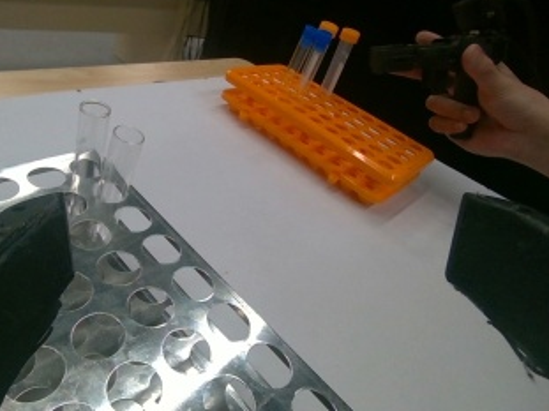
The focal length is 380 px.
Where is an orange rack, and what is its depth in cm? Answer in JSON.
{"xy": [368, 159], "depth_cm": 37.9}
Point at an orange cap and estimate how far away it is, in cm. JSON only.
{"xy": [350, 34], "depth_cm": 44.3}
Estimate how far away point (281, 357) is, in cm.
15.8
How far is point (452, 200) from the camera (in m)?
0.469
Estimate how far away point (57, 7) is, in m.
1.439
